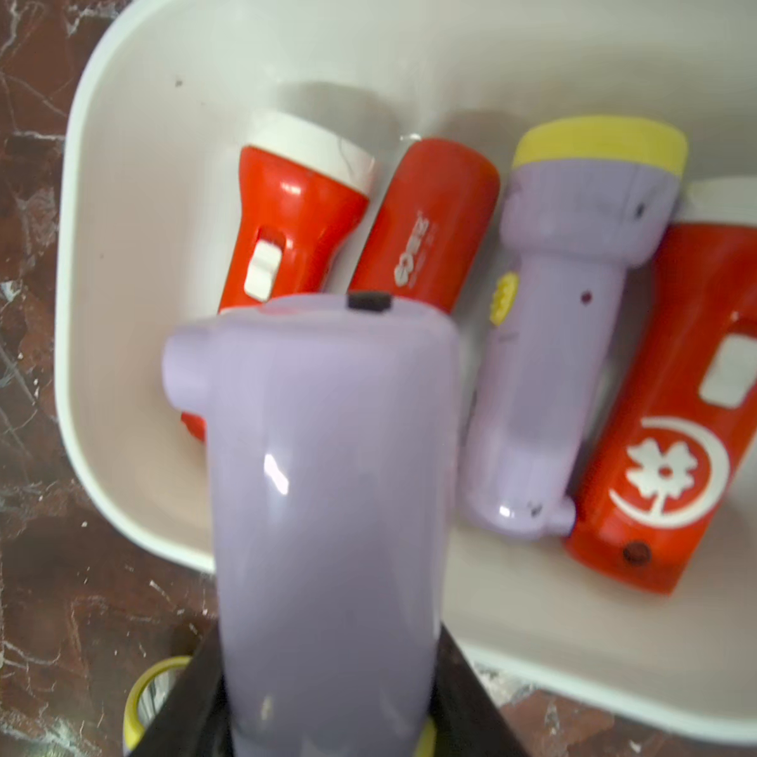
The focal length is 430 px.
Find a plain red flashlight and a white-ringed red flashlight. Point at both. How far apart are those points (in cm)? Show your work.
Plain red flashlight: at (420, 224), depth: about 13.3 cm
White-ringed red flashlight: at (293, 218), depth: about 14.0 cm
Difference across the image: about 4.0 cm
Depth difference = 14.0 - 13.3 = 0.7 cm
Total distance = sqrt(difference across the image^2 + depth difference^2) = sqrt(4.0^2 + 0.7^2) = 4.1 cm
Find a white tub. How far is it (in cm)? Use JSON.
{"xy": [98, 218], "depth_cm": 14.3}
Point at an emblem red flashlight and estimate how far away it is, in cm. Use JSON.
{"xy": [704, 409], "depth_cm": 12.3}
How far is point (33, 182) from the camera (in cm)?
21.6
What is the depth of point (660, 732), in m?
0.175
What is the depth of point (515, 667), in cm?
11.7
